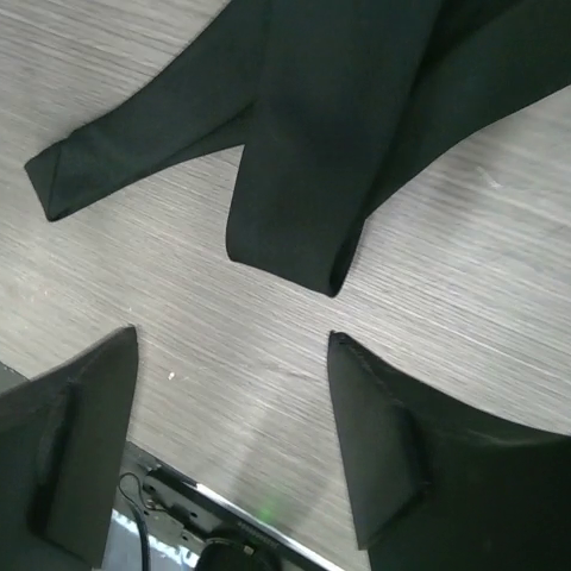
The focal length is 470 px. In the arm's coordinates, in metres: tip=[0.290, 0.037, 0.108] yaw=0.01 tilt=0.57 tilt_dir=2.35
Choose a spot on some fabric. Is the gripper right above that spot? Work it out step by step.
Fabric: at (343, 95)
Spot straight below the gripper: (309, 248)
Gap right in the image: about 0.008 m
Gap up in the image: about 0.067 m
Image right, in the arm's axes = (cos(yaw), sin(yaw)) = (cos(0.01), sin(0.01)) = (1.000, 0.010)
Image up, in the arm's axes = (-sin(yaw), cos(yaw)) = (-0.010, 1.000)
Move = gap right * image right + gap up * image up = 0.008 * (1.000, 0.010) + 0.067 * (-0.010, 1.000) = (0.007, 0.067) m
Goal = tip + move = (0.290, 0.037) + (0.007, 0.067) = (0.297, 0.104) m
Length of the move = sqrt(0.007^2 + 0.067^2) = 0.067 m
Lined up (within 0.02 m)? 0.067 >= 0.02, so no
